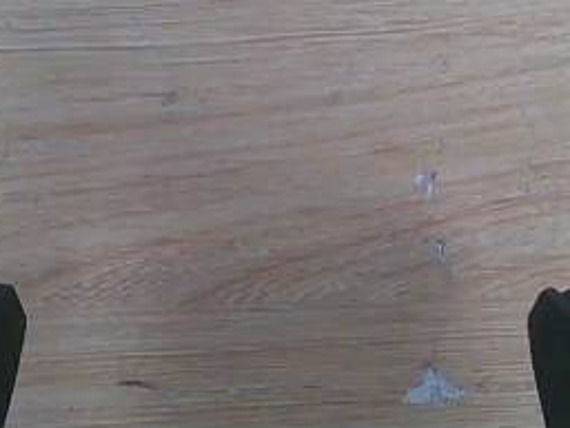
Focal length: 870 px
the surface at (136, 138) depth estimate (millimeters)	193
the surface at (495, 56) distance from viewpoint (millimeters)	195
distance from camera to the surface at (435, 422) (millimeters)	175
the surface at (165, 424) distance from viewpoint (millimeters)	177
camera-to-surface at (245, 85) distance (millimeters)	195
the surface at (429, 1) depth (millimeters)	199
